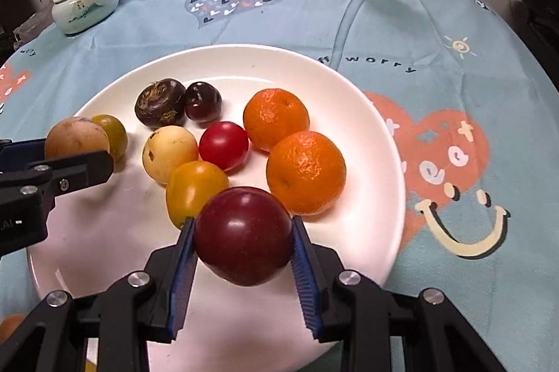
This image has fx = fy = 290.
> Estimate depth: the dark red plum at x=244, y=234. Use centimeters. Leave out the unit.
9.5
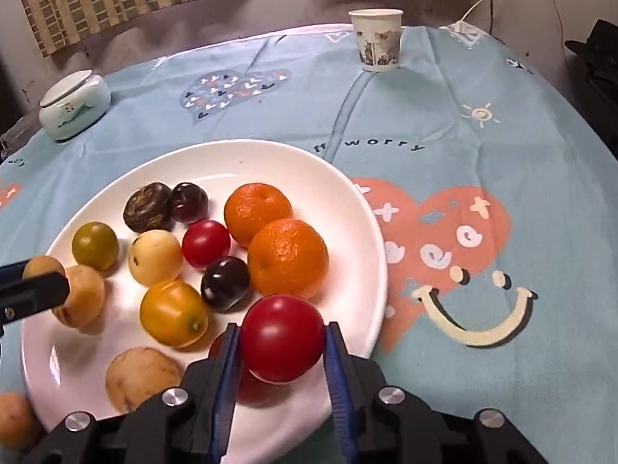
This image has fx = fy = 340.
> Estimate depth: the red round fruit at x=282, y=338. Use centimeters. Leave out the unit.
10.7
